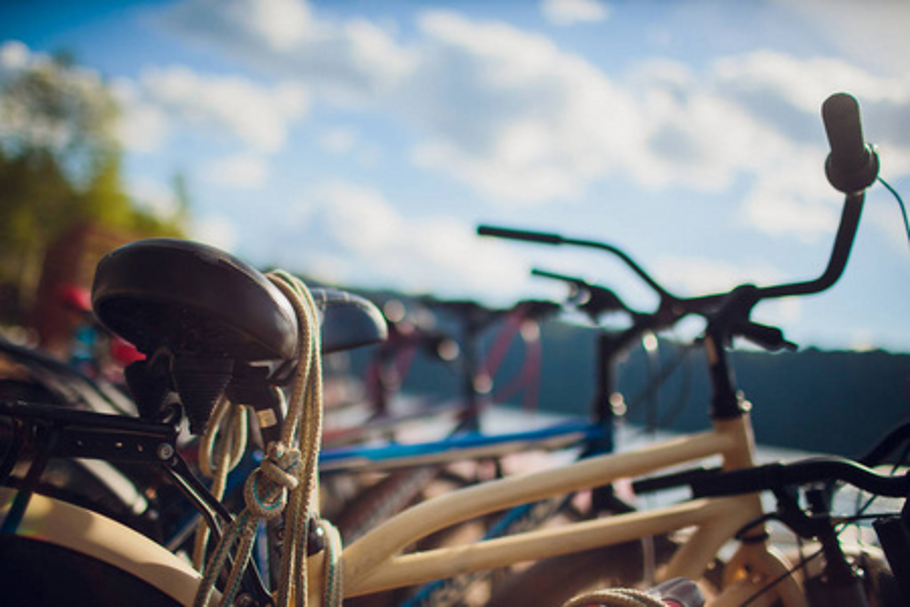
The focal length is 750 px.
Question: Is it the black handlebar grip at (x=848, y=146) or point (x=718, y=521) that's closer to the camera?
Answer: Closer: the black handlebar grip at (x=848, y=146)

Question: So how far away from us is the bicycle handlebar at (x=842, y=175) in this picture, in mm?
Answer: I'd say 830 mm.

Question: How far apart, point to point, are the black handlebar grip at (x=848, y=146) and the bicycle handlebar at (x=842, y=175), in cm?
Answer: About 3 cm.

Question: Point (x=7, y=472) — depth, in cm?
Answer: Looks like 69 cm.

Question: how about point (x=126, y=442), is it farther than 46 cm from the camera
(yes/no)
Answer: yes

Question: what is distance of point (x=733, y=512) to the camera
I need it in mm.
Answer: 1007 mm.

